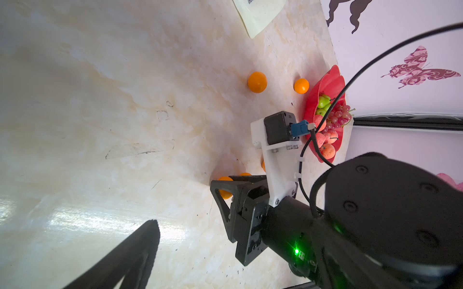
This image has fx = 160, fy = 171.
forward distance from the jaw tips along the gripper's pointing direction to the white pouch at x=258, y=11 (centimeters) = 25.8
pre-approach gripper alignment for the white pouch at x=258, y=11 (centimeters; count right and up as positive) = 4.3, 14.2
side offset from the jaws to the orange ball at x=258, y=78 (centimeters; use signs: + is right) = 4.3
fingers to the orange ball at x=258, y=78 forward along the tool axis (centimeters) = 21.6
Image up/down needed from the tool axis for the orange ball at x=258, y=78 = up
